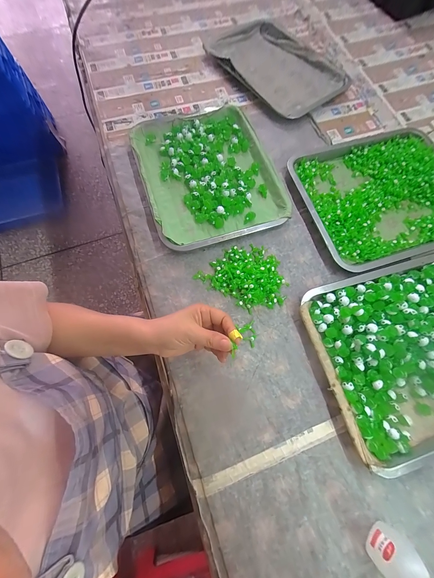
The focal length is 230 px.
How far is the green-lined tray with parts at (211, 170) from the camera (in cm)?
45.6
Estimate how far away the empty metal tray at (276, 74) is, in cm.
55.1
